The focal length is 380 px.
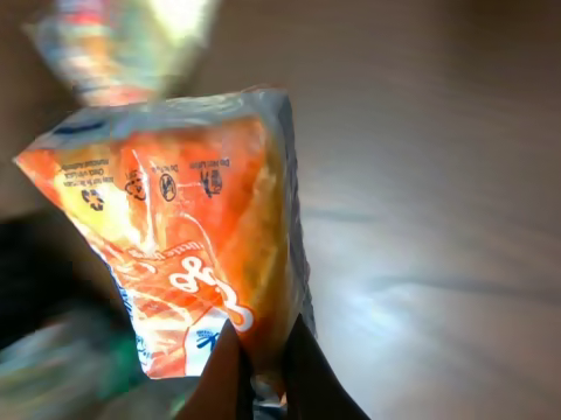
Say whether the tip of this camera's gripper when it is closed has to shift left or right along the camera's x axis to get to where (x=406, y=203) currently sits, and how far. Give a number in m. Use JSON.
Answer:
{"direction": "right", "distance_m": 0.082}

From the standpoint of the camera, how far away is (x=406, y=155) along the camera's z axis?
227 mm

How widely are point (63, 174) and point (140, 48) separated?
206 millimetres

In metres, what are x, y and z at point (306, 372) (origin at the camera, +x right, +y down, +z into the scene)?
(0.004, 0.028, 0.065)

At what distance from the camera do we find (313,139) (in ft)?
0.811

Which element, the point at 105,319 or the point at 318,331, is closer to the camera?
the point at 318,331

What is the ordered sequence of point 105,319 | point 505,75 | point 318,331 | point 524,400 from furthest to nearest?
point 105,319, point 318,331, point 524,400, point 505,75

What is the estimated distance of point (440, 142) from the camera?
217mm

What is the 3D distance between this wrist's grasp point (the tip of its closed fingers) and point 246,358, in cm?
1.7

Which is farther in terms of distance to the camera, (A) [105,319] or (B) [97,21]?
(A) [105,319]

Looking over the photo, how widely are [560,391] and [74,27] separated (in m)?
0.365

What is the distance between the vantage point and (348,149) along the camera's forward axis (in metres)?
0.240

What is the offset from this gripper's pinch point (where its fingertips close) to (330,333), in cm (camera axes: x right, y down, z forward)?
(4.3, 5.8, 19.4)

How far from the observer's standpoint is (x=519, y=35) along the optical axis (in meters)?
0.188

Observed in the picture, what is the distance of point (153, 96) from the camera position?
0.850 feet

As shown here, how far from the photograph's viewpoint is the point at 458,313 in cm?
24.2

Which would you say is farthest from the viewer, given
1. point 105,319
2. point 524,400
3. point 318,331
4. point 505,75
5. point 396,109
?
point 105,319

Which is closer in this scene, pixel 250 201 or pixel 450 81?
pixel 250 201

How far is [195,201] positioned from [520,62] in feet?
0.635

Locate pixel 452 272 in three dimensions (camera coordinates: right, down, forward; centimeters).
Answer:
(10.4, 3.8, 23.6)

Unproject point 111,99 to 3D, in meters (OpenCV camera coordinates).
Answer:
(-0.114, -0.075, 0.249)

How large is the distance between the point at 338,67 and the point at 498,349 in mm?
197

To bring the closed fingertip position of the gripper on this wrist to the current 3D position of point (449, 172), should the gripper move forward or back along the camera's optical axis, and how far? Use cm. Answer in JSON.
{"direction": "forward", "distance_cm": 12.5}

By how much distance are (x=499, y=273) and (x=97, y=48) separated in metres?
0.280

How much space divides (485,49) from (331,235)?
0.137 metres

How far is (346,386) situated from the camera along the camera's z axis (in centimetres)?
29.7

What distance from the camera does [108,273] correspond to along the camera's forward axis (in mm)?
387
